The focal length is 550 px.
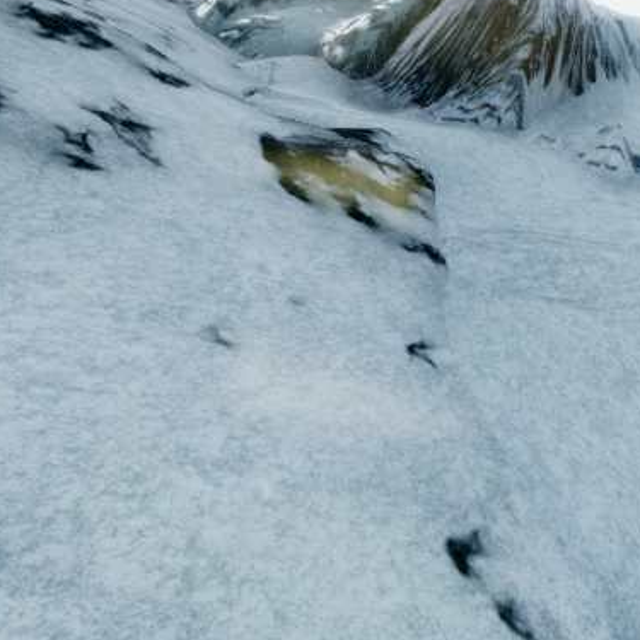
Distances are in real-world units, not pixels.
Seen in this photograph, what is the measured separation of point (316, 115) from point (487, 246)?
3.08 m

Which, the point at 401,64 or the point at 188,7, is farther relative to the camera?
the point at 188,7

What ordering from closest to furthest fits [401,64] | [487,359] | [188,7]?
[487,359]
[401,64]
[188,7]

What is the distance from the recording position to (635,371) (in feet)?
10.7

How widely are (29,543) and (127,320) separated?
997 mm

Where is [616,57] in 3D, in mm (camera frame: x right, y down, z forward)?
(4954, -4393, 8581)

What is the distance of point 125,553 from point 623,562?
1.86 meters

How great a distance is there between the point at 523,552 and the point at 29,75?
363cm

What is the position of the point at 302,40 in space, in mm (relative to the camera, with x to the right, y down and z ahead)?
(-308, -5291, 9851)

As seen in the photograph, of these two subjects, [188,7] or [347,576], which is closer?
[347,576]

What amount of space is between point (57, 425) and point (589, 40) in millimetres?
9148

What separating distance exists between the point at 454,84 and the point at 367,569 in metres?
7.39

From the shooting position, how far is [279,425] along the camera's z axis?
2142 mm

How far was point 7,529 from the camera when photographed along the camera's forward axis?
1.41m

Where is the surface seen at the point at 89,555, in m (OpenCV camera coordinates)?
(-0.58, 0.58, 1.46)

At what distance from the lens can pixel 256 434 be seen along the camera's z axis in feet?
6.74

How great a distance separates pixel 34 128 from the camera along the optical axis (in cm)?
289

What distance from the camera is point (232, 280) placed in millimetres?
2808

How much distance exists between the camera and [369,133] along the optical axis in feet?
19.4

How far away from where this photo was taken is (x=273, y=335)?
259 cm

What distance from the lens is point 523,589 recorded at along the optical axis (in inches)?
76.9

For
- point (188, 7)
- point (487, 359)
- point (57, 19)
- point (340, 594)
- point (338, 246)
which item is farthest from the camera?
point (188, 7)
